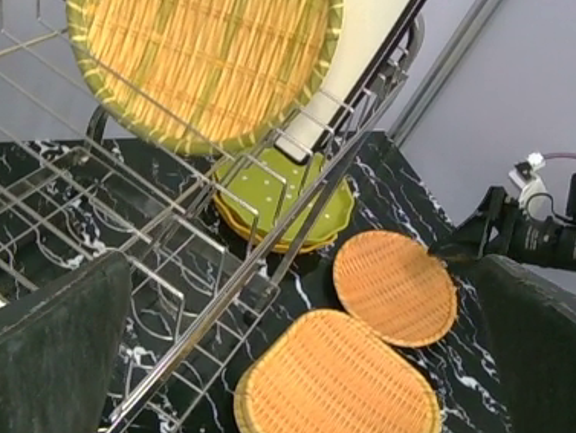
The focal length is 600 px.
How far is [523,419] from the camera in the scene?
11.9 cm

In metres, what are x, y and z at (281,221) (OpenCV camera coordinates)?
(-0.003, 0.002, 0.299)

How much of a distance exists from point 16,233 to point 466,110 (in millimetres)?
700

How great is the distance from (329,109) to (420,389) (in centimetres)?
44.1

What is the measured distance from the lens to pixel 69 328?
0.112 m

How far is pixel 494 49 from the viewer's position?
0.919 m

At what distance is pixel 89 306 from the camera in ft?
0.397

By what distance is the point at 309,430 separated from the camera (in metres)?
0.612

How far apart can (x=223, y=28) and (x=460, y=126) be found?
2.333 ft

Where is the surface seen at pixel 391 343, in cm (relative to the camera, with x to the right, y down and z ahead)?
(13.3, 16.2, 76.1)

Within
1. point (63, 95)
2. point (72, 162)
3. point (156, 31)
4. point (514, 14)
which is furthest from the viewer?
point (514, 14)

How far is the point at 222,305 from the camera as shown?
259 millimetres

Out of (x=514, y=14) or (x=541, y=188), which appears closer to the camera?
(x=541, y=188)

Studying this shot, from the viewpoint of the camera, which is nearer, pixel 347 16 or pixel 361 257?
pixel 347 16

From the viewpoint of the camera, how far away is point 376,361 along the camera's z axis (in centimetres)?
69.5

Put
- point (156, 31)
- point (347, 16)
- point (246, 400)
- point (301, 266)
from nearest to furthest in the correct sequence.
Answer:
point (347, 16), point (156, 31), point (246, 400), point (301, 266)

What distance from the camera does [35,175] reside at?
69.5 cm

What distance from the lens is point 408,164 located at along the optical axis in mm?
1056

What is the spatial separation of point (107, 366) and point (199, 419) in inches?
19.77

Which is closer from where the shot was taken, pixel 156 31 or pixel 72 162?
pixel 156 31

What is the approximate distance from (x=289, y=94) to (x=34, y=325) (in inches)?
10.61

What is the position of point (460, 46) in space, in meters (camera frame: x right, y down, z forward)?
(0.284, -0.279, 0.958)

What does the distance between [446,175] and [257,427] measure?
1.979ft
